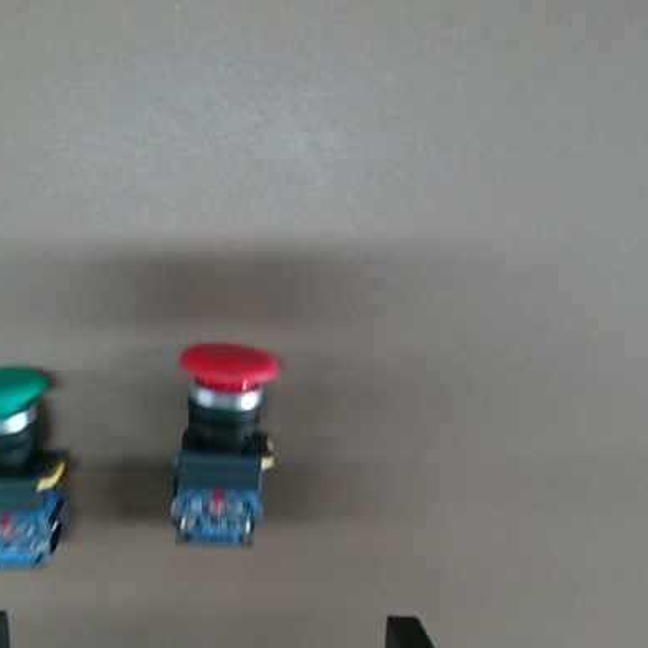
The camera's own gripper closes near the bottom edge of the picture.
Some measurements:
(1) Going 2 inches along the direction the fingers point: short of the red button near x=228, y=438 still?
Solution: yes
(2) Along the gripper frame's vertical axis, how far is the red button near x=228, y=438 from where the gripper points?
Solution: Offset is 1.3 inches up.
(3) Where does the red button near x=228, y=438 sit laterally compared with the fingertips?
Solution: It comes to 0.2 inches right.
